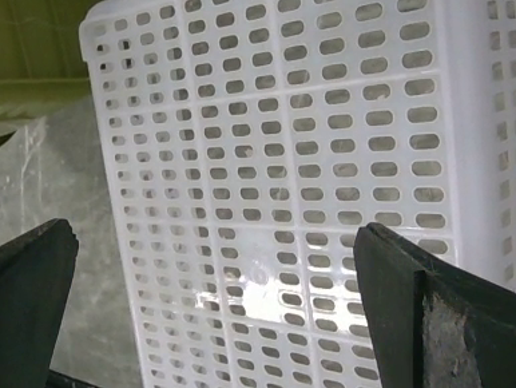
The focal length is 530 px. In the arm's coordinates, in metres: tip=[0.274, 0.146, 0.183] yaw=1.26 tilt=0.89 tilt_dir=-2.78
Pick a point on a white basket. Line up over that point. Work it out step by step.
White basket: pixel (389, 56)
Where the gripper would land: (338, 179)
Error right in the image ≈ 0.018 m
Error up in the image ≈ 0.047 m
Image right, in the arm's axes = (cos(yaw), sin(yaw)) = (cos(1.26), sin(1.26)) = (0.306, 0.952)
Image up, in the arm's axes = (-sin(yaw), cos(yaw)) = (-0.952, 0.306)
Move = error right · image right + error up · image up = 0.018 · (0.306, 0.952) + 0.047 · (-0.952, 0.306) = (-0.039, 0.032) m
Target = tip + move = (0.274, 0.146) + (-0.039, 0.032) = (0.235, 0.178) m
Distance to move = √((-0.039)² + 0.032²) = 0.050 m
Already lined up (within 0.02 m)? 0.050 ≥ 0.02, so no
